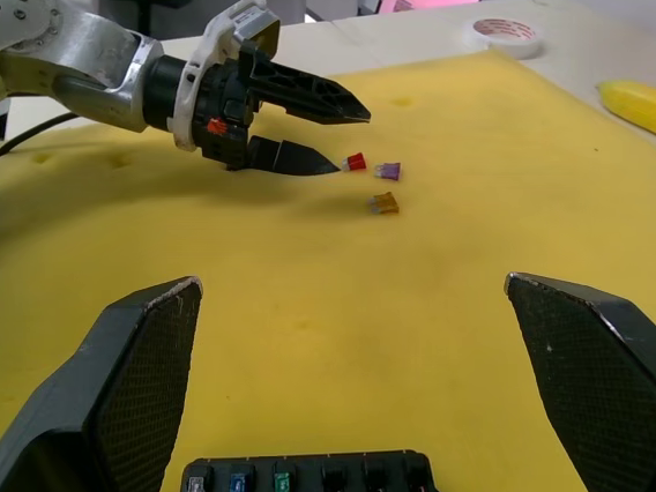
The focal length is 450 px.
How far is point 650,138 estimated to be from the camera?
45.2 cm

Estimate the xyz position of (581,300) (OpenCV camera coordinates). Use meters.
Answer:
(0.043, 0.009, 0.079)

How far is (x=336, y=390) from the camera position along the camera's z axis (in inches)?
8.69

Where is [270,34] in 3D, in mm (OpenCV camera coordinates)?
(-44, -161, 348)

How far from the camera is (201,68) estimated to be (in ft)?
0.964

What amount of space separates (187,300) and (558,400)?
0.247 ft

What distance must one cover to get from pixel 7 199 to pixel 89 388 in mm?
331

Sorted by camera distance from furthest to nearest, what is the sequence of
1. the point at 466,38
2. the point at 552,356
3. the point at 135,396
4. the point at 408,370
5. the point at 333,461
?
the point at 466,38 → the point at 408,370 → the point at 333,461 → the point at 552,356 → the point at 135,396

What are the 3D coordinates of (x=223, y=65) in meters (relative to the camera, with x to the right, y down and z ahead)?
(-0.071, -0.122, 0.309)

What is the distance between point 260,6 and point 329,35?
0.943ft

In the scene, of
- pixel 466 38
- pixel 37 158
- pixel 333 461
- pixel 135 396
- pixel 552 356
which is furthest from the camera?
pixel 466 38

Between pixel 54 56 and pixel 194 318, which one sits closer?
pixel 194 318

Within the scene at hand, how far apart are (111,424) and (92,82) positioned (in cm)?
28.9

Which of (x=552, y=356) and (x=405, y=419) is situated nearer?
(x=552, y=356)

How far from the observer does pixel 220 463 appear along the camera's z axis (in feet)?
0.543

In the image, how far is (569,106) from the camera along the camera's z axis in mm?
458

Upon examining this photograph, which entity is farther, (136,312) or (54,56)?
(54,56)

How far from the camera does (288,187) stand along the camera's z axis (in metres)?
0.331

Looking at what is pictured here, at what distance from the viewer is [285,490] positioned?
0.514 feet

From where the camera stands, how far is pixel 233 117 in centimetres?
29.7

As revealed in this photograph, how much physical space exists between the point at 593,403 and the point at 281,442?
0.514 ft

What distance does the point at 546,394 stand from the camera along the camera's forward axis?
0.090m

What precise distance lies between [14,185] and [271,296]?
0.224 metres
